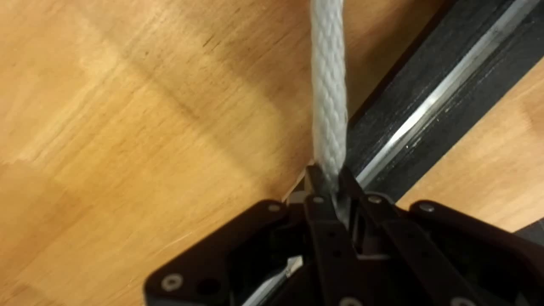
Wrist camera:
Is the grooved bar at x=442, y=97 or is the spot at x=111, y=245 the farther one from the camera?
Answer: The spot at x=111, y=245 sits farther back.
